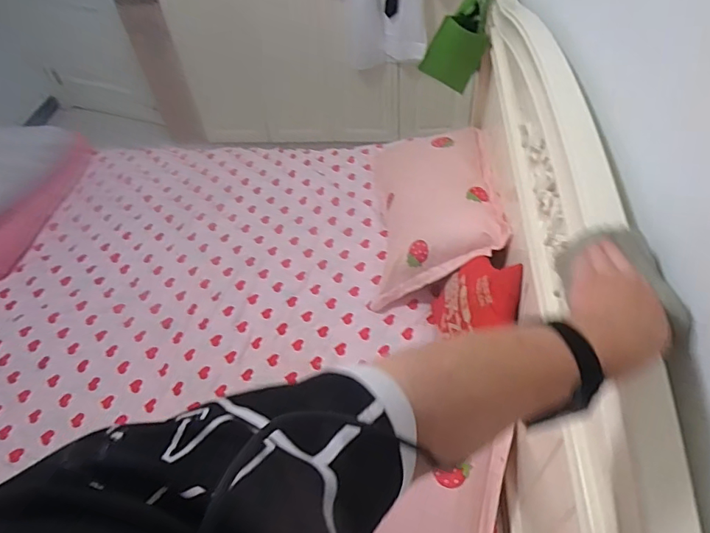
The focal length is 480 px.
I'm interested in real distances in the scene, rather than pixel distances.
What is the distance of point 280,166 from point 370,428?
5.342 feet

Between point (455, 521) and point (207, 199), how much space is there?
1.311m

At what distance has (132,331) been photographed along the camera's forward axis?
4.526 feet

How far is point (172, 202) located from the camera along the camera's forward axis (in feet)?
5.600

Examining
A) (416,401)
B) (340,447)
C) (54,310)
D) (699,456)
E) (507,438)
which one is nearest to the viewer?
(340,447)

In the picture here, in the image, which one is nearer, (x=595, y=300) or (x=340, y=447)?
(x=340, y=447)

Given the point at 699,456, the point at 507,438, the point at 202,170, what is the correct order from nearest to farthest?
1. the point at 699,456
2. the point at 507,438
3. the point at 202,170

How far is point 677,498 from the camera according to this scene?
45.0 cm

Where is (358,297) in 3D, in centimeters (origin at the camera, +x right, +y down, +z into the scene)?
(1.0, 9.0, 143.4)

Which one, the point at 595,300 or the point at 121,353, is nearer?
the point at 595,300

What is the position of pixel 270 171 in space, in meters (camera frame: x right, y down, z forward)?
(-0.315, -0.357, 1.813)

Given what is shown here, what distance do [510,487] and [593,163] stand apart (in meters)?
0.700

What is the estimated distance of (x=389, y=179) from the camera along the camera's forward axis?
1.685 meters

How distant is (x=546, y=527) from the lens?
937mm

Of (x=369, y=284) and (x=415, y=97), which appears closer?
(x=369, y=284)

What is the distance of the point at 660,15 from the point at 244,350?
144.2cm

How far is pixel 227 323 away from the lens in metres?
1.380

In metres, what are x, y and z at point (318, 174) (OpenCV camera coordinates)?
(-0.133, -0.334, 1.764)

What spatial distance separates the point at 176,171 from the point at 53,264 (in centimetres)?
55.6

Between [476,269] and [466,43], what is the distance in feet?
2.515

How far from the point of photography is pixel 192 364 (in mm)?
1328

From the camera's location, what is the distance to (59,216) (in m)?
1.608

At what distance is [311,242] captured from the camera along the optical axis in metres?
1.585
